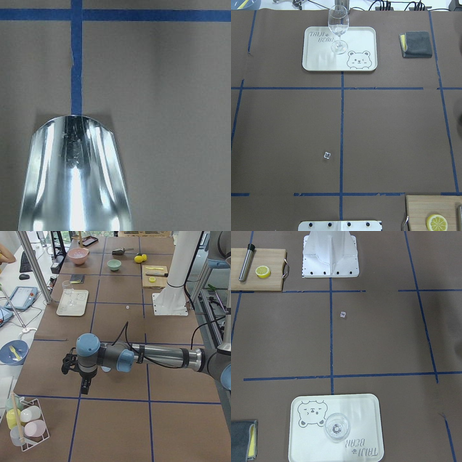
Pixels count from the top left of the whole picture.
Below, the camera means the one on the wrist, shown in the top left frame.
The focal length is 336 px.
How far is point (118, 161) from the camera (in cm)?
30.5
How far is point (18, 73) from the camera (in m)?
0.301
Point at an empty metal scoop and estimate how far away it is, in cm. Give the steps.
Location: (75, 209)
Edge pixels: (22, 205), (128, 205)
Span in pixels = 128 - 22 = 106 px
Real span ≈ 9.5 cm
Depth = focal length · real span / span in pixels = 336 · 9.5 / 106 = 30.1 cm
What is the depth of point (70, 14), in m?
0.295
